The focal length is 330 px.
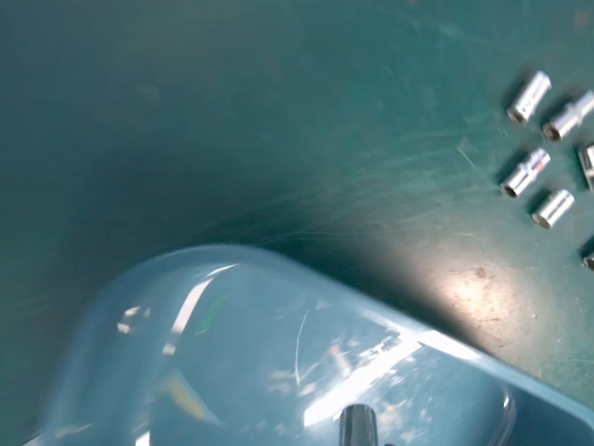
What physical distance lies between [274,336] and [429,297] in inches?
3.61

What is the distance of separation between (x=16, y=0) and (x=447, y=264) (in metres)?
0.23

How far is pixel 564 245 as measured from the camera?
0.588 ft

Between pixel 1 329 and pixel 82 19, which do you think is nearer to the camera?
pixel 82 19

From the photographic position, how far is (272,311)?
0.19 m

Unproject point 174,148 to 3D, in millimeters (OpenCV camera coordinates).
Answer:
(-56, -32, 175)

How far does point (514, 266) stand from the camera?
7.15 inches

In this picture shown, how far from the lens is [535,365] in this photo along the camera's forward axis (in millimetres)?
193

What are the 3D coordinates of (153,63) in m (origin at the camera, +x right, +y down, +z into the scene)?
(-0.061, -0.066, 0.170)

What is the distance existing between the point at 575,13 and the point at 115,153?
24.0 centimetres

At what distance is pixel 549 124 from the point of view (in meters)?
0.17

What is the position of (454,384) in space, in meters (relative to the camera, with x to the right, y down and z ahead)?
(0.100, 0.096, 0.192)

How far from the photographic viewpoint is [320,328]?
18.7 centimetres

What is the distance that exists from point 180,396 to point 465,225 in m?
0.18

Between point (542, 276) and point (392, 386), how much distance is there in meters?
0.11

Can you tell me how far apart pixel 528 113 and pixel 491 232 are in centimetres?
6.3

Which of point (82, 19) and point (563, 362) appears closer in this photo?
point (82, 19)

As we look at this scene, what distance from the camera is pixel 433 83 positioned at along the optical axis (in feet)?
0.55

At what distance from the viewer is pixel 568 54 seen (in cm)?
16.2

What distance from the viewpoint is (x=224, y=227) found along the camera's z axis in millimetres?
181

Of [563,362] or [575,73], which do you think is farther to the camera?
[563,362]
